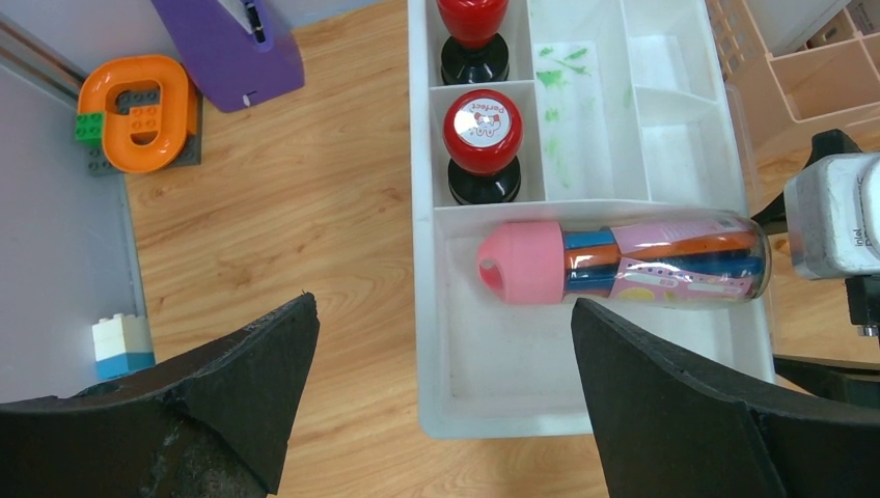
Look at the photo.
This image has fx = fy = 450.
Quick question: does the white tray at x=633, y=153 need to move left to line up with the motionless gripper? True or false?
true
Judging by the camera view, is the pink cap at x=521, y=254 within 0.034 m of the gripper's fingertips, straight-line? True or false?
false
Is the purple stapler at x=230, y=33 sitting left or right of the white tray at x=633, y=153 in the photo?
left
Would getting the purple stapler at x=230, y=33 to the pink cap at x=521, y=254 involve moving it closer to the camera or farther from the camera?
closer
Does the white tray at x=633, y=153 have to move farther from or closer to the camera to get to the purple stapler at x=230, y=33?
farther
Up or down: where is the purple stapler at x=230, y=33 in the image relative to the white tray at x=633, y=153?
up
